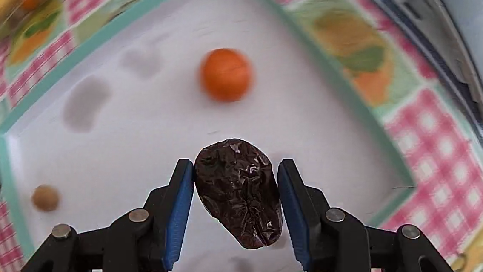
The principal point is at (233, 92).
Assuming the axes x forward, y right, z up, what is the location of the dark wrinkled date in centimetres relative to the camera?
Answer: (10.2, 0.1, -3.4)
